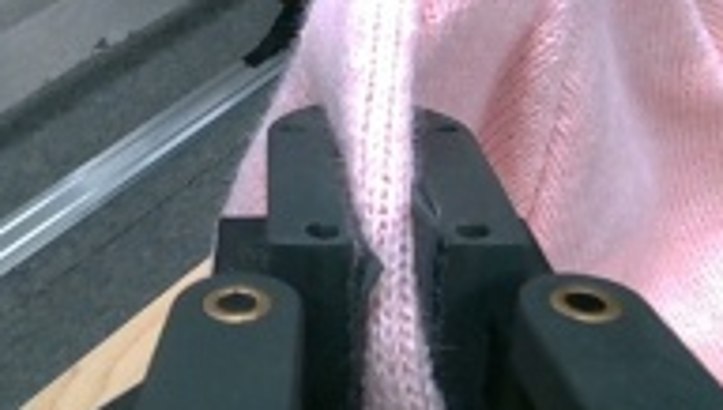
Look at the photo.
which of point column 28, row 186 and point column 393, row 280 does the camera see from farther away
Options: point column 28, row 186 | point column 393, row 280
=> point column 28, row 186
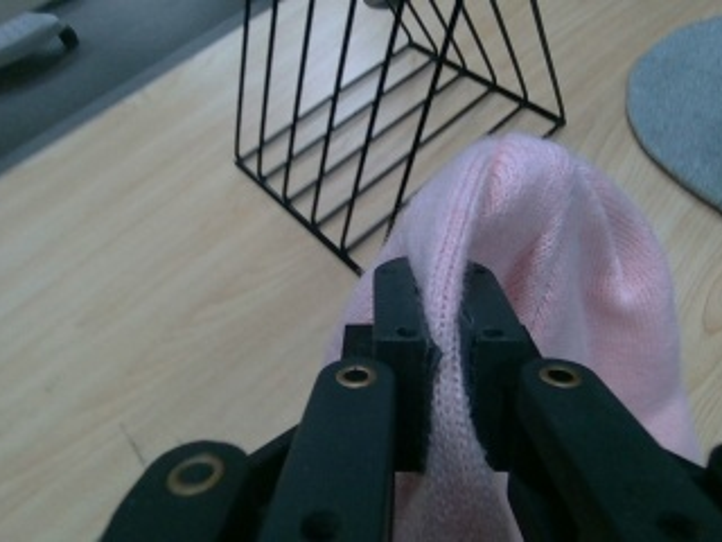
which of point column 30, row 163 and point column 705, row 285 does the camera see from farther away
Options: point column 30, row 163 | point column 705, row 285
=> point column 30, row 163
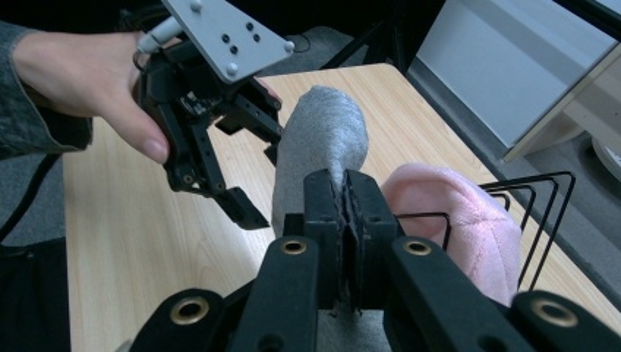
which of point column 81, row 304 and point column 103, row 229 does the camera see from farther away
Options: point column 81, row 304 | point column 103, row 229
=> point column 103, row 229
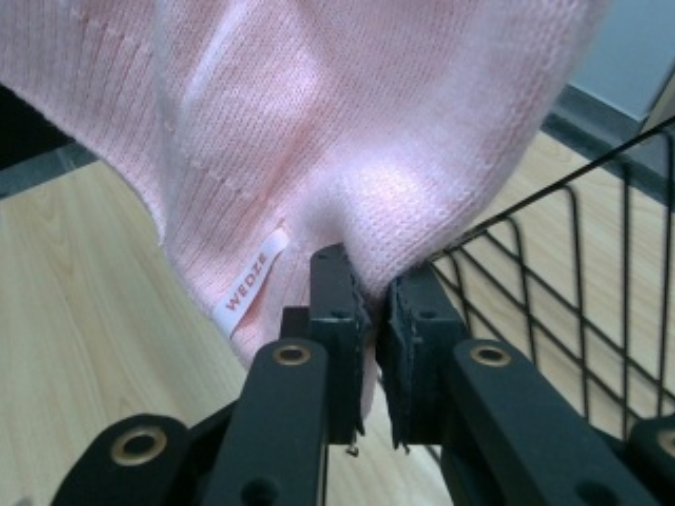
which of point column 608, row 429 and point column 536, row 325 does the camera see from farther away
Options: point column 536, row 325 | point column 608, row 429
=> point column 536, row 325
